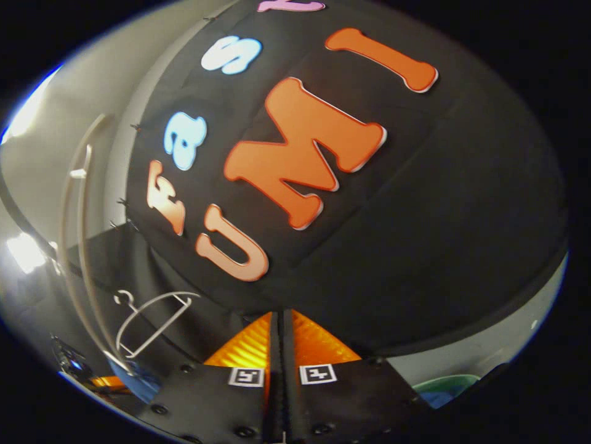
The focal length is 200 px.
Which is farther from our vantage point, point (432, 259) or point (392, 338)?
point (392, 338)

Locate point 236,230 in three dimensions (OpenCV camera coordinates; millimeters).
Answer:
(-198, 34, 646)

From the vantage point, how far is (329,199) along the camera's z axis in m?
0.502

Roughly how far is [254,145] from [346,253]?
1.427 ft

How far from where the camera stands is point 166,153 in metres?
0.673

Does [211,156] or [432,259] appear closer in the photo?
[432,259]

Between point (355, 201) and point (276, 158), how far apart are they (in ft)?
0.803

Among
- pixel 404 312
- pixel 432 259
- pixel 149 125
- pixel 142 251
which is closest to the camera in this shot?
pixel 432 259

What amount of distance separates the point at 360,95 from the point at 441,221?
0.394 metres

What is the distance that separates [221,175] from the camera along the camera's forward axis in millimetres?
591

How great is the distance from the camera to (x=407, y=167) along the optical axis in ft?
1.285

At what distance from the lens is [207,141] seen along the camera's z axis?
22.42 inches

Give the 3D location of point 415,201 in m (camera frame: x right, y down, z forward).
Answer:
(0.293, -0.056, 0.414)

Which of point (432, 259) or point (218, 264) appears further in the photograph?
point (218, 264)

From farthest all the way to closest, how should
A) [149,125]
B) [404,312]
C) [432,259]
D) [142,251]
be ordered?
[142,251] → [149,125] → [404,312] → [432,259]

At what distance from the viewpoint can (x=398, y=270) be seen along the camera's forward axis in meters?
0.507

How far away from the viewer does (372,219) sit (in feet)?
1.573

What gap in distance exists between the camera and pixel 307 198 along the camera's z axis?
51.7cm

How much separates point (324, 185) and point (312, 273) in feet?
1.058

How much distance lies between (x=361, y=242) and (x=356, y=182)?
0.183 m

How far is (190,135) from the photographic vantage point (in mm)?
592

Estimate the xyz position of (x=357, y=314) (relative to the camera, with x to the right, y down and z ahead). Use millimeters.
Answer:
(233, 375, 620)

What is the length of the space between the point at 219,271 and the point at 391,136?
2.664 ft
